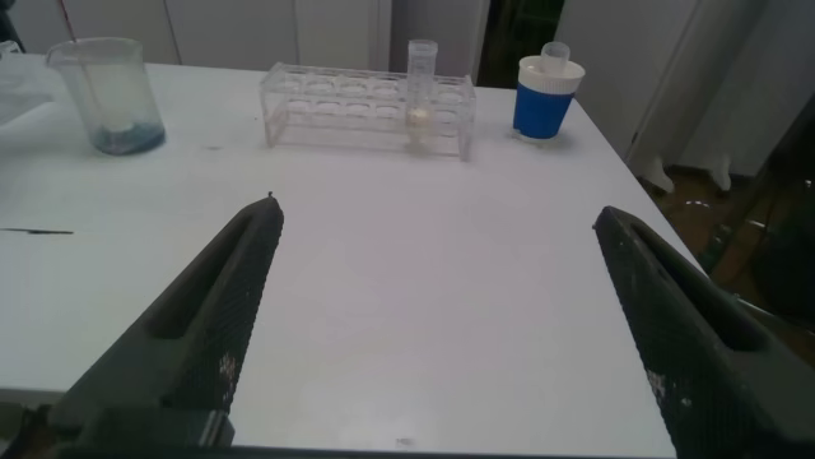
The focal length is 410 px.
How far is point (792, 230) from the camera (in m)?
1.258
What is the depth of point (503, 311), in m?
0.318
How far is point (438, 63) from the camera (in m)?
1.263
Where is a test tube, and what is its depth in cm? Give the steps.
Pixel: (423, 49)
Endpoints: (418, 123), (423, 39)
Apparent size = sqrt((423 - 418)**2 + (123 - 39)**2) = 84 px
Physical size ~ 8.7 cm
Distance = focal length * physical size / apparent size = 410 * 8.7 / 84 = 42.5 cm
